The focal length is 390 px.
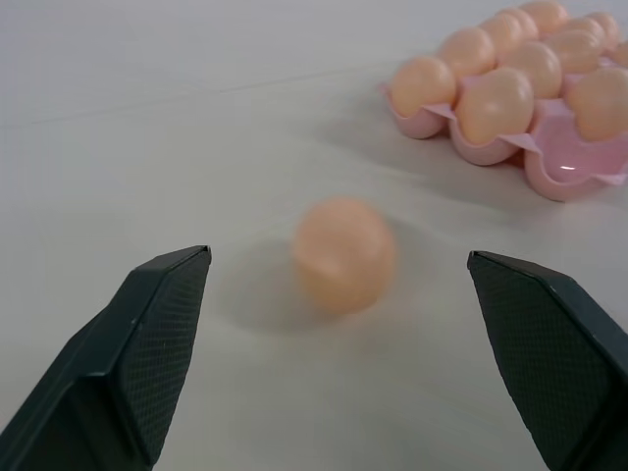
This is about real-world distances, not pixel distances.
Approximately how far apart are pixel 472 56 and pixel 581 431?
0.206m

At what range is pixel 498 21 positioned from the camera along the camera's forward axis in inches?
9.27

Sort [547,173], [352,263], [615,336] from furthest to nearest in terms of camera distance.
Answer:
[547,173], [352,263], [615,336]

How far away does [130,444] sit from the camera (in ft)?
0.207

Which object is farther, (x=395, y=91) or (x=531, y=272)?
(x=395, y=91)

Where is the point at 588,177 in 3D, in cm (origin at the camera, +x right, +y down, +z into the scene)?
(12.9, -2.8, 17.9)

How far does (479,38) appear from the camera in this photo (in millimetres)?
217

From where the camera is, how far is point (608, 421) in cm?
5.9

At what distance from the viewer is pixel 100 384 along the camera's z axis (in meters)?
0.056

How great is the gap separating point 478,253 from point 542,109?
132mm

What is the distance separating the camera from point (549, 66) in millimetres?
200

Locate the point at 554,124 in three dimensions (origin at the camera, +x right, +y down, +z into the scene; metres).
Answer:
(0.118, -0.056, 0.187)

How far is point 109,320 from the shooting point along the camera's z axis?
63 mm

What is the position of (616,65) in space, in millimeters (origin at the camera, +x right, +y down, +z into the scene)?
(174, -99, 219)

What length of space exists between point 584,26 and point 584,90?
8.4cm

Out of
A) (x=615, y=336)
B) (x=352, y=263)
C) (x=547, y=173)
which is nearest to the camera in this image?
(x=615, y=336)

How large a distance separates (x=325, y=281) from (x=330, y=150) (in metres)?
0.107

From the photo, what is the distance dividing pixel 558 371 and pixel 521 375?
0.038 ft

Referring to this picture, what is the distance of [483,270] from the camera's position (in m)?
0.096

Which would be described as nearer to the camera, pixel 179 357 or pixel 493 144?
pixel 179 357

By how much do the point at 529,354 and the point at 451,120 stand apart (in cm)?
15.7

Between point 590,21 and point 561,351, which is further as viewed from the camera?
point 590,21

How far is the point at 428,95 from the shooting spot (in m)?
0.202
